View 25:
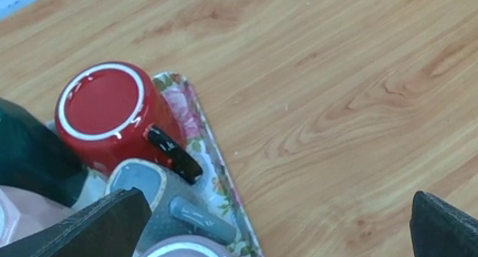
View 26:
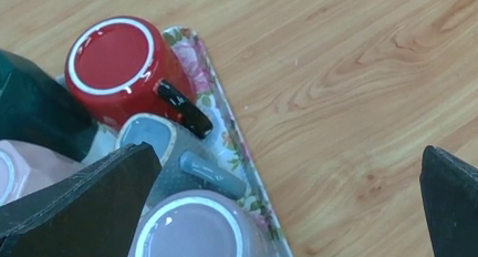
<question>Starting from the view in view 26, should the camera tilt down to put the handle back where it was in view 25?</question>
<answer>no</answer>
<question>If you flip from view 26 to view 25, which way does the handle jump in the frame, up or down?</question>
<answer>down</answer>
